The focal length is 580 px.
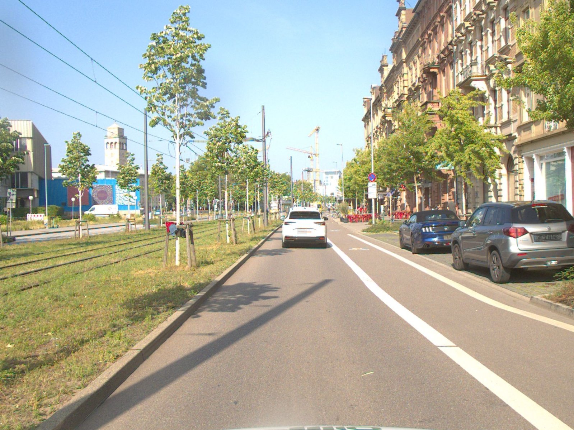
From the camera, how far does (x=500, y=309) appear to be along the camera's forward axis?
8.92 meters

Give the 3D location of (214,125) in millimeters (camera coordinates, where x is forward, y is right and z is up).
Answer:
(24032, -2989, 3511)

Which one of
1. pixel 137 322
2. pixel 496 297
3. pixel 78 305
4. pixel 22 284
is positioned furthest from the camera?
pixel 22 284

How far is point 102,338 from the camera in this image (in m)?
6.72

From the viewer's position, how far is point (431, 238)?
18.7m

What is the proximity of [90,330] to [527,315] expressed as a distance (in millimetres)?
6075

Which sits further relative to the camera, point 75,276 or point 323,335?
point 75,276

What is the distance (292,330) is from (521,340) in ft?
9.07

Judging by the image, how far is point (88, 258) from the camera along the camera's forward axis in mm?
18621

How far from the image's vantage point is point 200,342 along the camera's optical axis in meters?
6.84

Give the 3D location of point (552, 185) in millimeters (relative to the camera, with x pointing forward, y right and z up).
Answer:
(26945, 12523, 1334)

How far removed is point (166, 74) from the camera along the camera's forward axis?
46.6ft

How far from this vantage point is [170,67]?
14329 millimetres

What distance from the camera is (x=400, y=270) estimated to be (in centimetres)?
1405

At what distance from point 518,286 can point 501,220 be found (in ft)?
5.14

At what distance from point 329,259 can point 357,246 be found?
540 cm

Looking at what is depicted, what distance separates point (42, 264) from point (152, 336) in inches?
475

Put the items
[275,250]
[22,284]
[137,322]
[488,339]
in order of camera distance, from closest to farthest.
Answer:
[488,339] → [137,322] → [22,284] → [275,250]

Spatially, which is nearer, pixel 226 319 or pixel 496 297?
pixel 226 319

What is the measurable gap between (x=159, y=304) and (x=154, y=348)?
262 cm

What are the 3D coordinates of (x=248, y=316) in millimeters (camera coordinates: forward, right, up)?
(8317, -552, -1394)

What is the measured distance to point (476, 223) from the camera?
43.3 ft

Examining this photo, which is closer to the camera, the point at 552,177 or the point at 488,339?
the point at 488,339
